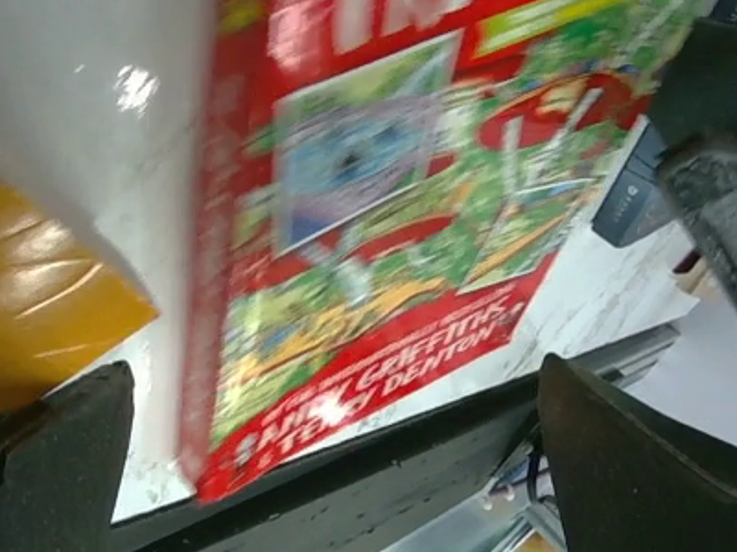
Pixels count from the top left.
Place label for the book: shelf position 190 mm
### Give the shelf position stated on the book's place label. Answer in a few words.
190 mm

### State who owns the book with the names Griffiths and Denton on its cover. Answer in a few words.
Can't tell from the photo

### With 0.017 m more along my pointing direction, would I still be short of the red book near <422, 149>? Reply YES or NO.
YES

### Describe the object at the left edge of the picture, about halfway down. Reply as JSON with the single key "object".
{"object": "shiny orange-yellow package or wrapper"}

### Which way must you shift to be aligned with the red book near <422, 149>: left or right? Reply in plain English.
With the gripper as reference, the red book near <422, 149> sits to the right.

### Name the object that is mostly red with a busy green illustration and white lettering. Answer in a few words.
A book

